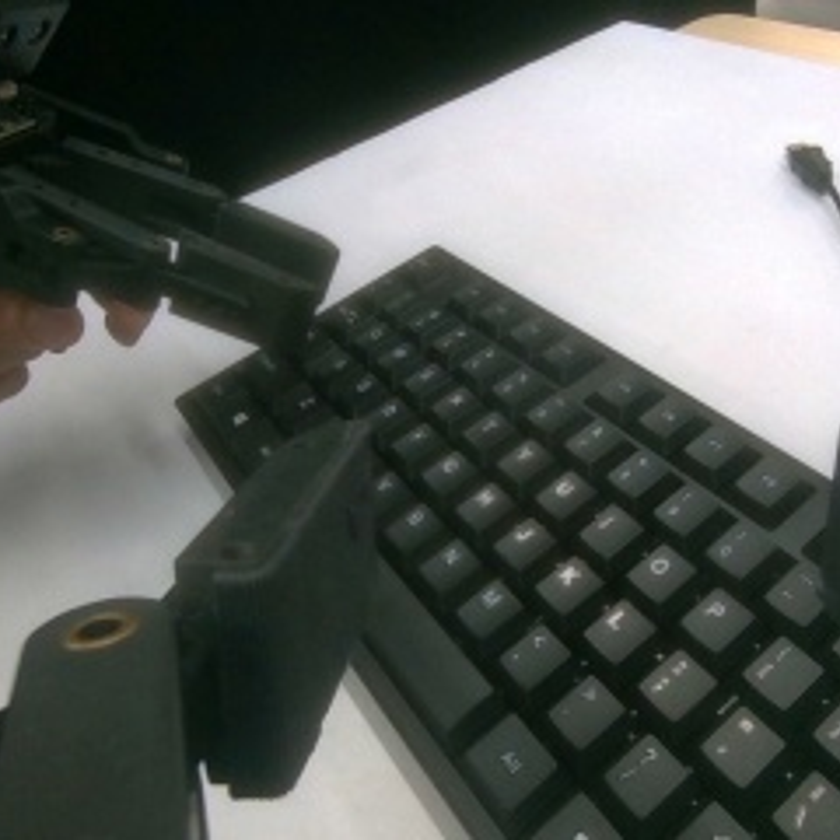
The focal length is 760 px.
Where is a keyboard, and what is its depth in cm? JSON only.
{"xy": [628, 691], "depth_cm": 17.7}
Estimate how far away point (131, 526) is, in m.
0.269
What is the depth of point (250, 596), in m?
0.066
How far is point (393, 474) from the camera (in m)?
0.237
